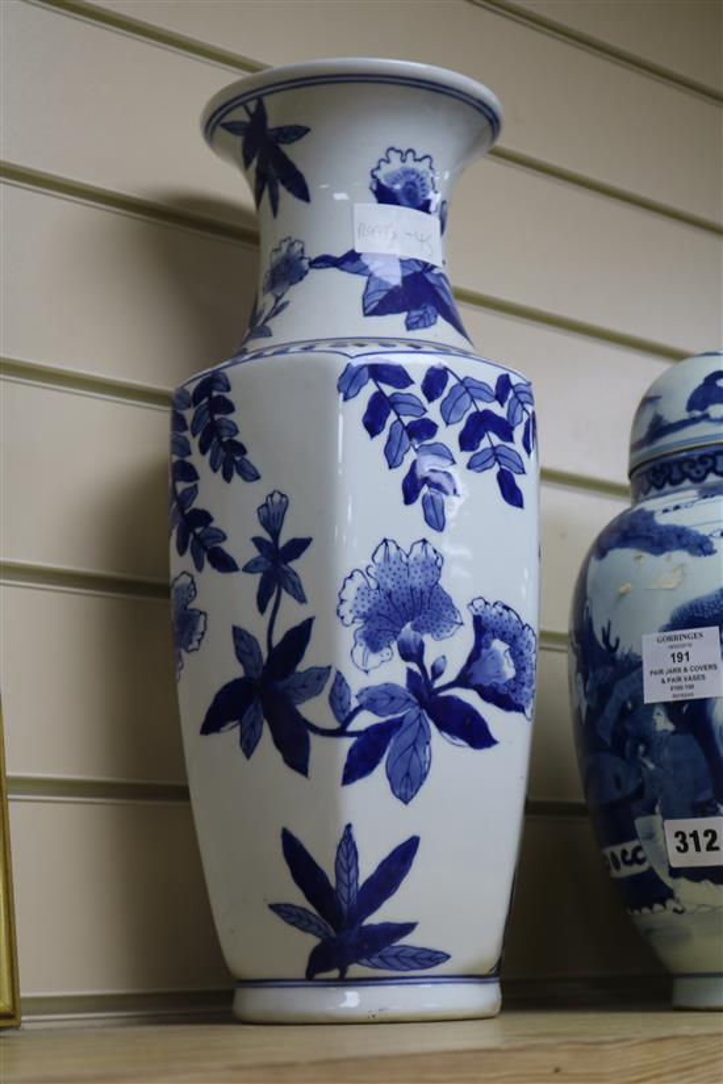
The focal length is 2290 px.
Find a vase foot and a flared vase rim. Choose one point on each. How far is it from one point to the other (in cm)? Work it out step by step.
Vase foot: pixel (366, 1001), depth ≈ 99.3 cm
Flared vase rim: pixel (356, 75), depth ≈ 108.1 cm
Gap across the image ≈ 42.0 cm
Depth gap = 108.1 - 99.3 = 8.8 cm
Total distance = √(gap across the image² + depth gap²) = √(42.0² + 8.8²) = 42.9 cm
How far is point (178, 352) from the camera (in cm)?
117.2
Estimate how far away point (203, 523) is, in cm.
103.8
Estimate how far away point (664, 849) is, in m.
1.077
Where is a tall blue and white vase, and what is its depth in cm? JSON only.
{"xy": [355, 565], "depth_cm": 100.4}
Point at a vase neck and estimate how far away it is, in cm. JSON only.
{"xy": [354, 195], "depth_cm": 109.1}
